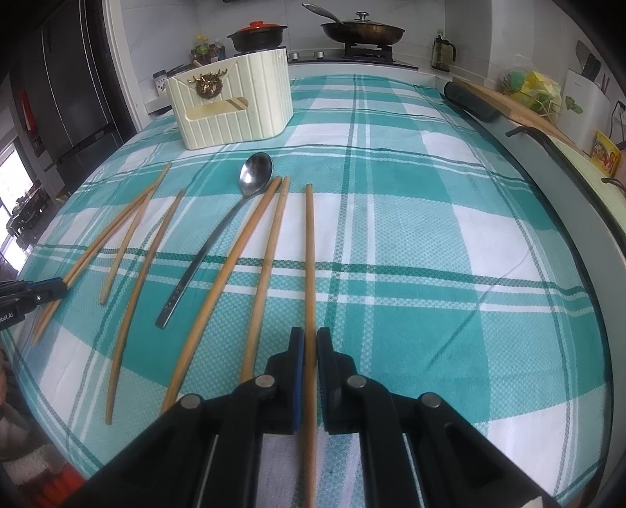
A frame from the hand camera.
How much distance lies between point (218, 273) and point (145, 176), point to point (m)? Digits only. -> 0.256
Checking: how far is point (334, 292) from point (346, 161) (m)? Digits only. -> 0.154
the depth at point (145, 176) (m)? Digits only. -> 0.271
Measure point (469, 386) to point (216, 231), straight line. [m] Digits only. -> 0.201
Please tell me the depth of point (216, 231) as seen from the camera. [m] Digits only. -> 0.178
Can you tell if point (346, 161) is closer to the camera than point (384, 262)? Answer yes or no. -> no
